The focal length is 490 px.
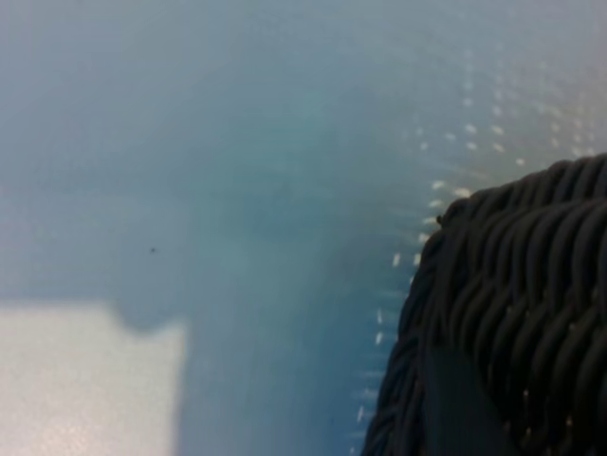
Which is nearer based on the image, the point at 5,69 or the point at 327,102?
the point at 5,69

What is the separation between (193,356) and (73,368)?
0.030 metres

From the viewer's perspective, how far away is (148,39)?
116mm

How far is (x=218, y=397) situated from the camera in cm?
14.3

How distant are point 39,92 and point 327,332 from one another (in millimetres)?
104

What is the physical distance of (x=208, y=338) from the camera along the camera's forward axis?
0.453ft

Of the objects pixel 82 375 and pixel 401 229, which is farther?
pixel 401 229

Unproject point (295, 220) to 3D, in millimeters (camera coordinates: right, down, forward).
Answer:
(-4, 2, 144)

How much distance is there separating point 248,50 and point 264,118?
0.018 metres

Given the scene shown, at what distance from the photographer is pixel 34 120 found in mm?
108

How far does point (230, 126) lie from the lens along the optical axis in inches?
5.10

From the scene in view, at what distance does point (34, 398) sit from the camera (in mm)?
119

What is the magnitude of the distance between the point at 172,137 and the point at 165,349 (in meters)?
0.057

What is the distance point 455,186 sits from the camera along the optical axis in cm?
17.2

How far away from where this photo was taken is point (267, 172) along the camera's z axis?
137mm

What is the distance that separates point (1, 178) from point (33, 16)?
0.035m

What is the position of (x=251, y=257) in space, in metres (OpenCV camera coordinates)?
(-0.016, 0.012, 0.140)

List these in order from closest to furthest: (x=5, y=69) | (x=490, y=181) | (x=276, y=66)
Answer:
(x=5, y=69), (x=276, y=66), (x=490, y=181)

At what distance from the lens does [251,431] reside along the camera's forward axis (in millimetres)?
150

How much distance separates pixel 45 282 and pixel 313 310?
0.075 meters

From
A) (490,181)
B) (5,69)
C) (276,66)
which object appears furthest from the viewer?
(490,181)

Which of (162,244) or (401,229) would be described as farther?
(401,229)

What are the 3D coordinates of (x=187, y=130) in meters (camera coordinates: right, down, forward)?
(-0.031, -0.021, 0.124)
